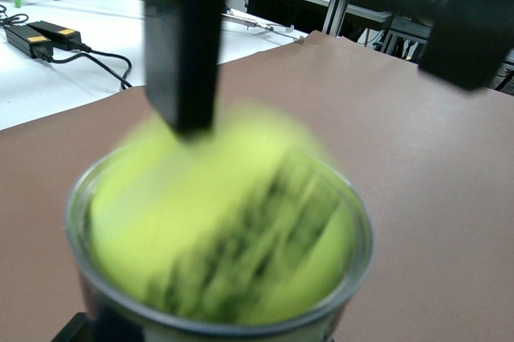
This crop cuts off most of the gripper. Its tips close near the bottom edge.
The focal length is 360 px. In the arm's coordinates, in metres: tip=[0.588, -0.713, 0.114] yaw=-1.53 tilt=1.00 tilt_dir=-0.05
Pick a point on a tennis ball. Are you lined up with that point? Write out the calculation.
Tennis ball: pixel (222, 225)
Spot straight below the gripper: (199, 337)
Error right in the picture ≈ 0.000 m
Error up in the picture ≈ -0.015 m (measured in the arm's xy plane; from this camera angle, the point appears above the landing spot)
Picture right, in the arm's axes = (cos(yaw), sin(yaw)) = (cos(-1.53), sin(-1.53)) = (0.041, -0.999)
Picture up, in the arm's axes = (-sin(yaw), cos(yaw)) = (0.999, 0.041)
Move = error right × picture right + error up × picture up = 0.000 × (0.041, -0.999) + (-0.015) × (0.999, 0.041) = (-0.015, -0.001) m
New position = tip + move = (0.588, -0.713) + (-0.015, -0.001) = (0.573, -0.714) m
Length of the move = √((-0.015)² + (-0.001)²) = 0.015 m
Lined up (within 0.02 m)? 0.015 < 0.02, so yes
